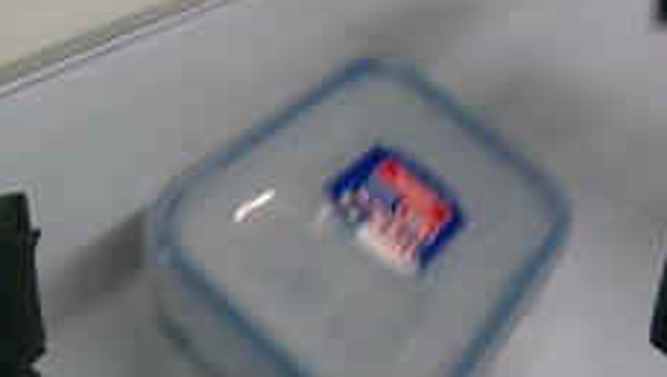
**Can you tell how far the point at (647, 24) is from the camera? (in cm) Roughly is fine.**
43 cm

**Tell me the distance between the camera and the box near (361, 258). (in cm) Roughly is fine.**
17 cm

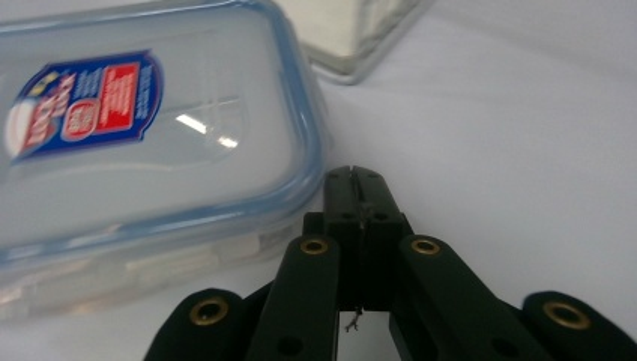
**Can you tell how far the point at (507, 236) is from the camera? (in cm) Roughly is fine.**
12 cm

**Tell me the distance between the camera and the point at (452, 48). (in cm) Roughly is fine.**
18 cm

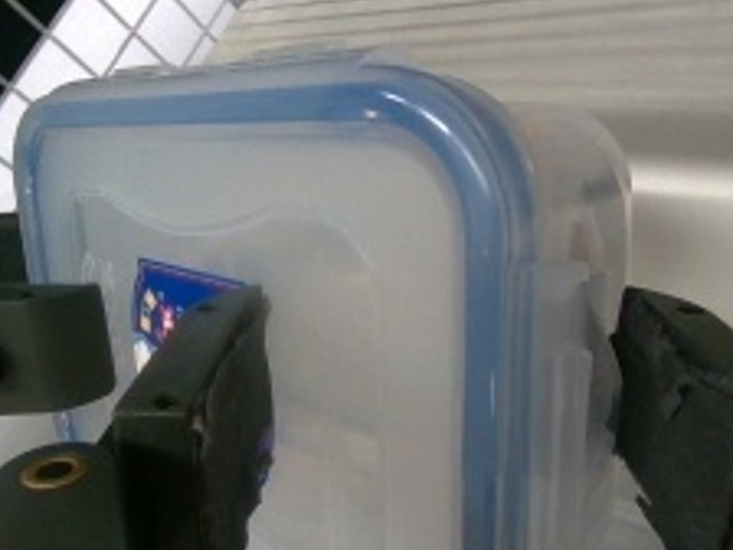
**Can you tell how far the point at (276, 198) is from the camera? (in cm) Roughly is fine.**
10 cm

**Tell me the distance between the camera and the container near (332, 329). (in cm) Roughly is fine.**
9 cm

